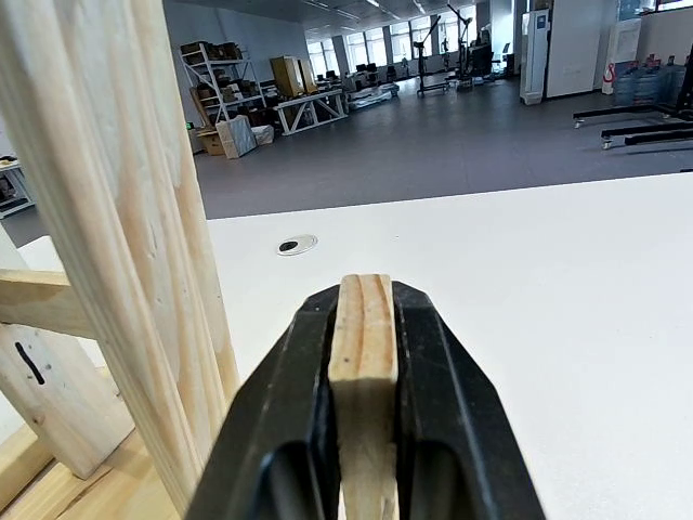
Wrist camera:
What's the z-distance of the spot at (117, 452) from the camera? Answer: 21.6 centimeters
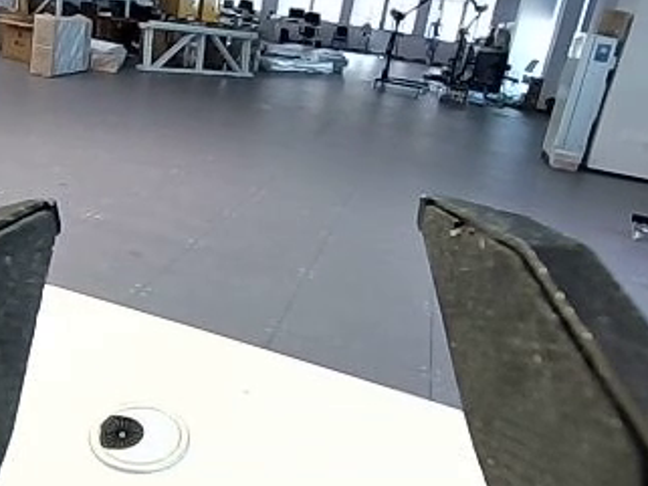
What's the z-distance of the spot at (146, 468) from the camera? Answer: 34.1 centimeters
